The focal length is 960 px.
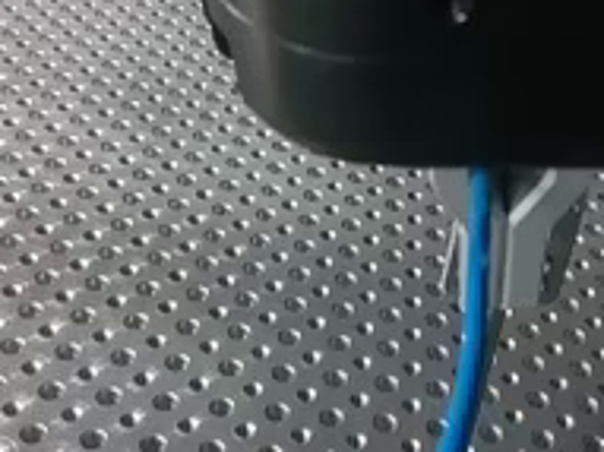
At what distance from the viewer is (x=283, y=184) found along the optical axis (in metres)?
0.473

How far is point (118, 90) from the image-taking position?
20.97 inches

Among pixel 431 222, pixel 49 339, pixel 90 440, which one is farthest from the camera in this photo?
pixel 431 222

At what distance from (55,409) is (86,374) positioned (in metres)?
0.021

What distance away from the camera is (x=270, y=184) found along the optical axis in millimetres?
472

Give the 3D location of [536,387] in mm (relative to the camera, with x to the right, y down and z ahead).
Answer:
(93, 64, 373)

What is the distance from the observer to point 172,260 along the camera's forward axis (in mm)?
422

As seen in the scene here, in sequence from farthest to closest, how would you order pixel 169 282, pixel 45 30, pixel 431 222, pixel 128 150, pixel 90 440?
pixel 45 30 → pixel 128 150 → pixel 431 222 → pixel 169 282 → pixel 90 440

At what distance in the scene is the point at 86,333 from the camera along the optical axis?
0.384m

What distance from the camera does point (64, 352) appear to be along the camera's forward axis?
37.8 centimetres

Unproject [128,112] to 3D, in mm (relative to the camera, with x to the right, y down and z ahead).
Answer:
(-89, -59, 515)

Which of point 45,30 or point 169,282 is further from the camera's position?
point 45,30

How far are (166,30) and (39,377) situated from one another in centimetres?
28.9

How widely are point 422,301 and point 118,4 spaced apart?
31.1 cm

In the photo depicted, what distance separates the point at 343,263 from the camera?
1.400 feet

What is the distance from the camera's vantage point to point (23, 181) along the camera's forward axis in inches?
18.10

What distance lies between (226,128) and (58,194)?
0.320 feet

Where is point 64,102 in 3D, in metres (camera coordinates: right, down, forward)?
(-0.121, -0.063, 0.519)

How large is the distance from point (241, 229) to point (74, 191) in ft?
0.256

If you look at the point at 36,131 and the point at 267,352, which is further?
the point at 36,131

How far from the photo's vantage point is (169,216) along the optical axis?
446 mm

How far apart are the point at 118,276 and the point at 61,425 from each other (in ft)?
0.264

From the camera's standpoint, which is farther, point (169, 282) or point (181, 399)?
point (169, 282)
